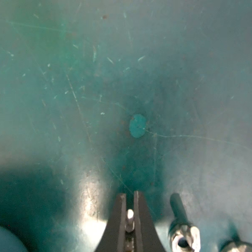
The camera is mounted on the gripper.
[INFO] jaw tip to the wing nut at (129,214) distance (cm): 1.6
